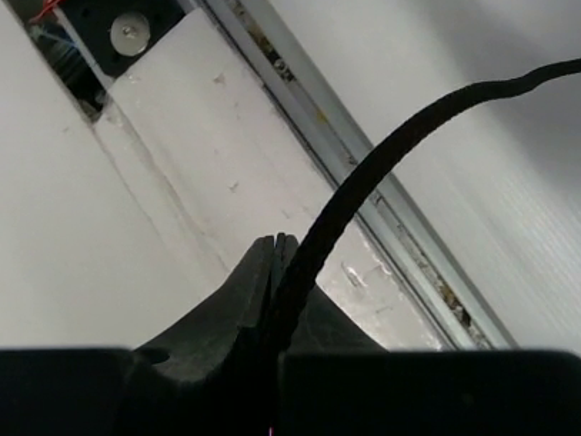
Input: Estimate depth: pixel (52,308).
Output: 42.4 centimeters
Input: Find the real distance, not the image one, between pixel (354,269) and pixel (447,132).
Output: 9.8 centimeters
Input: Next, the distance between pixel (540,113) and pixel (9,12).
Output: 37.5 centimeters
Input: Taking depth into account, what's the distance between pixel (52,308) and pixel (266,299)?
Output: 37.0 centimeters
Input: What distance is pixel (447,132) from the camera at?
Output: 32.0 centimeters
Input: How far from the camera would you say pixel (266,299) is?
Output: 10.1 centimeters
